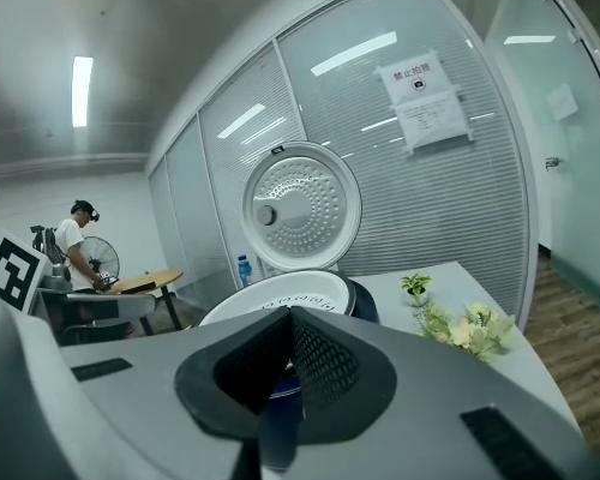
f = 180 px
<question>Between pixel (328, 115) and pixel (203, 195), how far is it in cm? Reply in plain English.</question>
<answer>Roughly 147.0 cm.</answer>
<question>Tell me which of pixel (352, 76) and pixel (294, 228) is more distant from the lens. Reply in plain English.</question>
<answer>Pixel (352, 76) is more distant.</answer>
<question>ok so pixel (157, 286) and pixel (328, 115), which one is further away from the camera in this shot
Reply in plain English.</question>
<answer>My answer is pixel (157, 286).</answer>
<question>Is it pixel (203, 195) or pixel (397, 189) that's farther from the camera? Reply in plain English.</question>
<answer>That's pixel (203, 195).</answer>
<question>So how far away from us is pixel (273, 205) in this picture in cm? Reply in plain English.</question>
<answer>Close to 38.2 cm.</answer>
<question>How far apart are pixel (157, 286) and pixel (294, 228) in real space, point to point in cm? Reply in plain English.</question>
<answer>Best guess: 176.4 cm.</answer>
